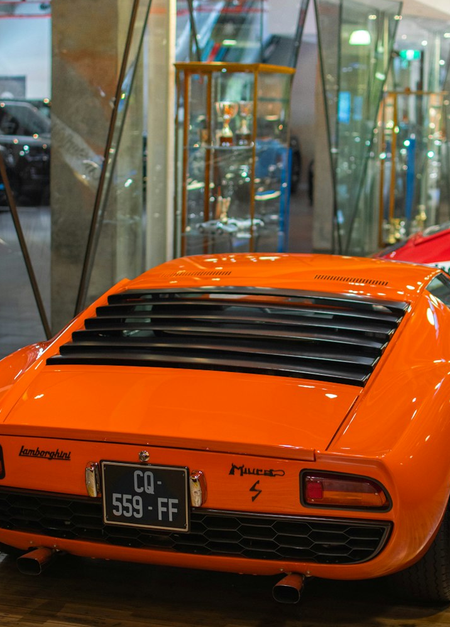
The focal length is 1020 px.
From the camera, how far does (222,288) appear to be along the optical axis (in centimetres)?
379

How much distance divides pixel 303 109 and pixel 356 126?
47.2 feet

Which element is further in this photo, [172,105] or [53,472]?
[172,105]

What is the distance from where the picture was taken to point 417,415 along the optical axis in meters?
3.03

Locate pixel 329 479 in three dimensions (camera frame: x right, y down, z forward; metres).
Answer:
(0.29, 0.46, 2.84)

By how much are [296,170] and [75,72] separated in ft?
63.5

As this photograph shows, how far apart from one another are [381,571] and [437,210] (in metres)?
17.0

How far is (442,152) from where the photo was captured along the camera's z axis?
63.7 feet

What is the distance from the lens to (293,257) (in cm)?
426

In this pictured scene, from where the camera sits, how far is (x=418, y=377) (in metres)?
3.24

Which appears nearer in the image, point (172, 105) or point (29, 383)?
point (29, 383)

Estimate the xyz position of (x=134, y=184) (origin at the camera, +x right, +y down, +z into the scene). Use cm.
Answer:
(-78, -110, 885)

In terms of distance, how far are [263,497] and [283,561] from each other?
224 millimetres

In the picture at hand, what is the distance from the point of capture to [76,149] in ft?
26.6

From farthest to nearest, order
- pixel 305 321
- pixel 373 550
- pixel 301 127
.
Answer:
pixel 301 127 > pixel 305 321 > pixel 373 550

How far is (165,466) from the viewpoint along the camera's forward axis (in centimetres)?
294

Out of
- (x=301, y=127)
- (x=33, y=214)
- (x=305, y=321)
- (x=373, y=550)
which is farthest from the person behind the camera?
(x=301, y=127)

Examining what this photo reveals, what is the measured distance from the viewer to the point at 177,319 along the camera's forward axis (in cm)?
368

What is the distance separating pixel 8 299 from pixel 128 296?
12.0 ft

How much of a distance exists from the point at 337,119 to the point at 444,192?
6.87 metres

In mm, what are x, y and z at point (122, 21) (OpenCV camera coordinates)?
(-821, -2352, 8377)

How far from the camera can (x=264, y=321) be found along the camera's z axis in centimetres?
357

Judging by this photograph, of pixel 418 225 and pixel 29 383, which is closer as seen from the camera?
pixel 29 383
